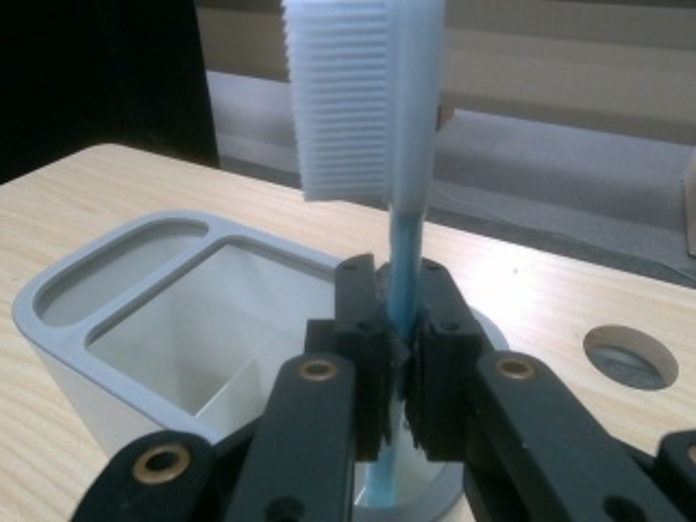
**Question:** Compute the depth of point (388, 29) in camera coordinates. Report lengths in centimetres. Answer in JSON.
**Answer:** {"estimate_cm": 6.6}

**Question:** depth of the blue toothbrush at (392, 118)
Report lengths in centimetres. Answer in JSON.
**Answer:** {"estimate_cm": 6.9}

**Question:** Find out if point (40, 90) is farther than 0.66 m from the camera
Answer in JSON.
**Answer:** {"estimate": true}

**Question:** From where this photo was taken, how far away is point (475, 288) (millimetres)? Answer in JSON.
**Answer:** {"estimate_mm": 321}

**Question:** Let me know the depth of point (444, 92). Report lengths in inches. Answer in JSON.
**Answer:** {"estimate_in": 57.7}

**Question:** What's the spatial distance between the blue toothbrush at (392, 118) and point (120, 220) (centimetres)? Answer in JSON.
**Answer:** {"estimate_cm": 38.8}

